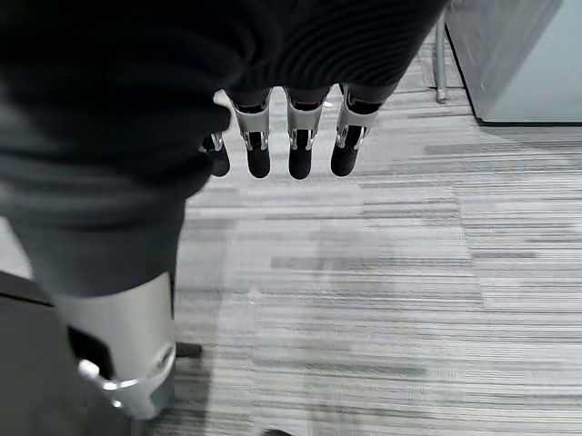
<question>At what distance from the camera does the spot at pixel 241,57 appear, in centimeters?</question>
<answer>Looks like 6 centimeters.</answer>
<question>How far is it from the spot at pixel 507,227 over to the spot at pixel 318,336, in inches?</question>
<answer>They're about 18 inches apart.</answer>
